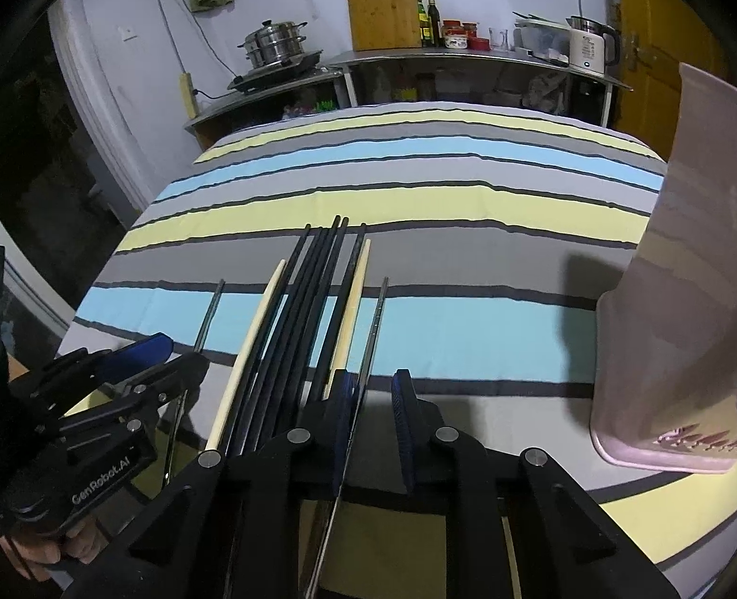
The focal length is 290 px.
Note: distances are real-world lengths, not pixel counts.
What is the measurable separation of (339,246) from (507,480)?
0.159m

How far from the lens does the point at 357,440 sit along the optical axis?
0.371 feet

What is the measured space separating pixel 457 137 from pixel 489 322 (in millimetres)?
219

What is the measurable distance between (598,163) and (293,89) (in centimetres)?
102.5

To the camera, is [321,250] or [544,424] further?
[321,250]

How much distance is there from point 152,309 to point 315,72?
3.501ft

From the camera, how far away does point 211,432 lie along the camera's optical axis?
0.123 meters

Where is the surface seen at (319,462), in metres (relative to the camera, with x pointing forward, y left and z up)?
(0.066, 0.013, -0.042)

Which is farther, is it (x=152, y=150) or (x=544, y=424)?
(x=152, y=150)

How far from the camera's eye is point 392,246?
17.6 centimetres

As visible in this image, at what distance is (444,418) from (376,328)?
2.18 inches

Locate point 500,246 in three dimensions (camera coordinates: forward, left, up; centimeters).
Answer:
(16.1, -7.9, 3.2)

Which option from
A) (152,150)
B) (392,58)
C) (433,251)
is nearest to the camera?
(433,251)

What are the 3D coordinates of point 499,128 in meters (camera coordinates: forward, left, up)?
(0.272, -0.152, 0.200)

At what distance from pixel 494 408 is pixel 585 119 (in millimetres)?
1494

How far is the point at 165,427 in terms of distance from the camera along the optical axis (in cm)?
12.9

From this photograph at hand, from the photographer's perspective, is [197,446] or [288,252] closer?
[197,446]

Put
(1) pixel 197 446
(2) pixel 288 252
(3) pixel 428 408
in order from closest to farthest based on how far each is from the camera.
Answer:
1. (3) pixel 428 408
2. (1) pixel 197 446
3. (2) pixel 288 252

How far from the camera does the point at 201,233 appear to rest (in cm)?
23.6

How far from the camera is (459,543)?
39 millimetres

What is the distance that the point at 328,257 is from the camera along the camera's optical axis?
0.181m

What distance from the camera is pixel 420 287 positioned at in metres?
0.154

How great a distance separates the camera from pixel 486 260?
0.157 meters
